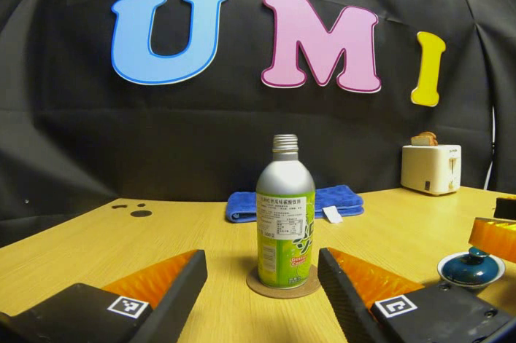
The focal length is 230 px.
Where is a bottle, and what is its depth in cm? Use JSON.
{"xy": [283, 183], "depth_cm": 22.0}
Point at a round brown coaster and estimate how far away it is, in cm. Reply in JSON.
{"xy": [300, 291], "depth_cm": 22.3}
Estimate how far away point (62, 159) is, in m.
0.526
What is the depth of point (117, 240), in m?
0.341
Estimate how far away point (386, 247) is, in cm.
30.4
